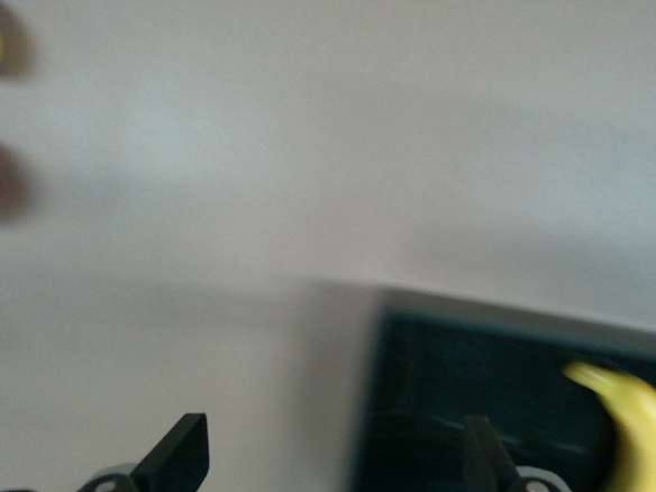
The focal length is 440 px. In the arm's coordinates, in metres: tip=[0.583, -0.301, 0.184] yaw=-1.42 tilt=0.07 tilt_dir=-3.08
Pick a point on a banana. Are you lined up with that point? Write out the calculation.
Banana: at (653, 465)
Spot straight below the gripper: (351, 316)
Error right in the picture: about 0.232 m
Error up in the picture: about -0.113 m
Picture right, in the arm's axes = (cos(yaw), sin(yaw)) = (cos(-1.42), sin(-1.42)) = (0.150, -0.989)
Picture up, in the arm's axes = (-sin(yaw), cos(yaw)) = (0.989, 0.150)
Move = error right * picture right + error up * picture up = 0.232 * (0.150, -0.989) + (-0.113) * (0.989, 0.150) = (-0.077, -0.246) m
Goal = tip + move = (0.583, -0.301) + (-0.077, -0.246) = (0.506, -0.547) m
Length of the move = sqrt((-0.077)^2 + (-0.246)^2) = 0.258 m
Lined up (within 0.02 m)? 0.258 >= 0.02, so no
